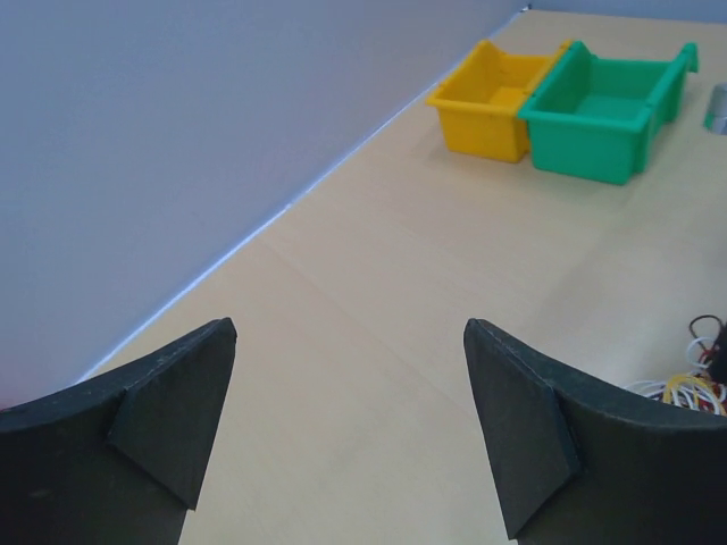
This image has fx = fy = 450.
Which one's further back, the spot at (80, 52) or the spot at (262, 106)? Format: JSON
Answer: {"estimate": "spot at (262, 106)"}
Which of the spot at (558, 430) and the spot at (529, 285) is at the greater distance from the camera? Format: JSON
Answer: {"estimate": "spot at (529, 285)"}
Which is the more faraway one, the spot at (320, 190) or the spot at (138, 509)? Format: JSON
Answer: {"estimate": "spot at (320, 190)"}
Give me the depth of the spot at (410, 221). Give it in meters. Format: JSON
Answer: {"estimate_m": 0.529}
